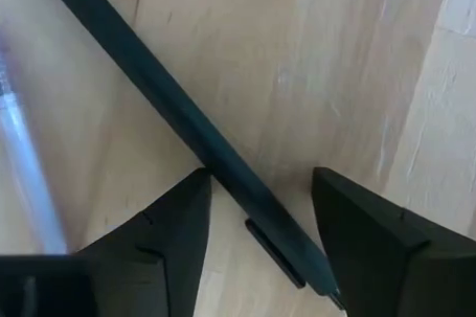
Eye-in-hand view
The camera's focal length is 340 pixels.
In a right-to-left scan of the image, is the black pen @ (165,107) met after or before the midpoint? after
If you kept only the pixel columns with index below width / 2, would the black pen @ (165,107) still be visible? yes
